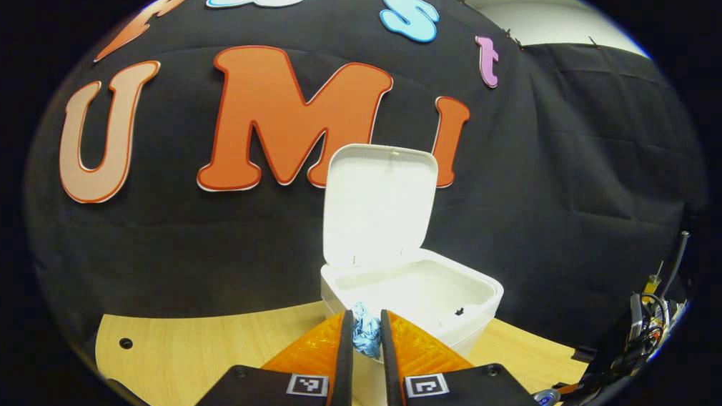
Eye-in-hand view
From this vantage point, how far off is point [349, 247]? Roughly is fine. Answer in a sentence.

In camera coordinates, point [349, 247] has a depth of 35 centimeters.

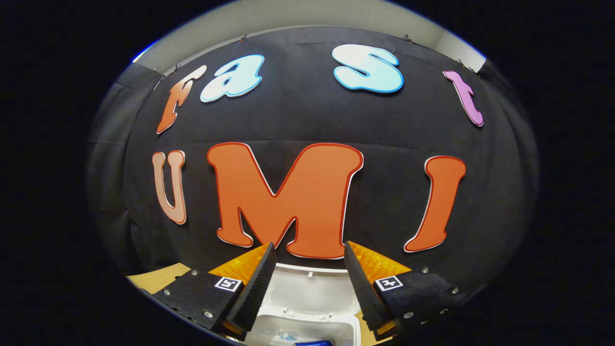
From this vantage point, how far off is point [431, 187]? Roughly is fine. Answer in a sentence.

In camera coordinates, point [431, 187] has a depth of 28 centimeters.

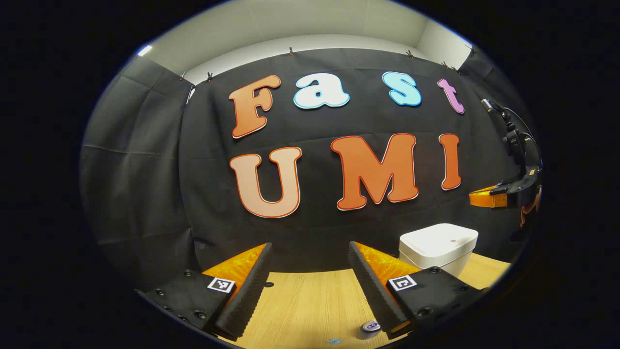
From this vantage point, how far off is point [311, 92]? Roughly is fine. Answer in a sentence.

In camera coordinates, point [311, 92] has a depth of 59 centimeters.

